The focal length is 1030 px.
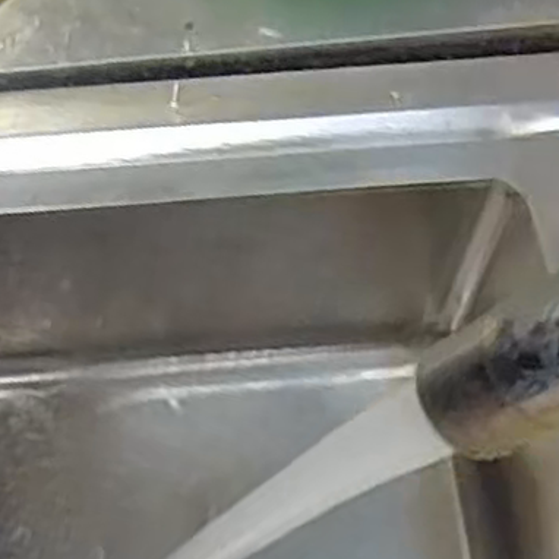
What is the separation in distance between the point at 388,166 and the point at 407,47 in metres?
0.073

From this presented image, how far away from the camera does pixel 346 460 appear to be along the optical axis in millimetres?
224

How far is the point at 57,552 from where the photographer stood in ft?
2.211

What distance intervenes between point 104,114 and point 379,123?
0.488 ft

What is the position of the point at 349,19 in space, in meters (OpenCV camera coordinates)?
(0.039, -0.145, 0.573)

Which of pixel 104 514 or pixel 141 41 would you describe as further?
pixel 104 514

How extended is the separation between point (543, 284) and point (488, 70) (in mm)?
120

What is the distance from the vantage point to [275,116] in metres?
0.554

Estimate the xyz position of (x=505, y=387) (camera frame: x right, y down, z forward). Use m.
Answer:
(0.038, 0.018, 0.184)

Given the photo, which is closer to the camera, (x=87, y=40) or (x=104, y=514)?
(x=87, y=40)

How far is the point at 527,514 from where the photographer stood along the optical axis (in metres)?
0.597

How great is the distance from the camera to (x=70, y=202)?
1.738 feet

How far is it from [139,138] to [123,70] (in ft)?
0.135

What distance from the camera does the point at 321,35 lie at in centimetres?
56.9

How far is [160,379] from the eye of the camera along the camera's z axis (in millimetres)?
717

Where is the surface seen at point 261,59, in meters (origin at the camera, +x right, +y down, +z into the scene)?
(-0.010, -0.122, 0.566)

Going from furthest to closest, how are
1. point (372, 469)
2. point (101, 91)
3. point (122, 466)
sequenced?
point (122, 466)
point (101, 91)
point (372, 469)

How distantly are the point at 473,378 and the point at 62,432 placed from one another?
54.9cm

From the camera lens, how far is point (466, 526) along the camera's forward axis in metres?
0.659

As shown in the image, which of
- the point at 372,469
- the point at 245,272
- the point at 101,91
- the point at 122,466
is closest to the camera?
the point at 372,469

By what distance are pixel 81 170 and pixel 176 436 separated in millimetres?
241

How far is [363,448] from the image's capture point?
0.721ft
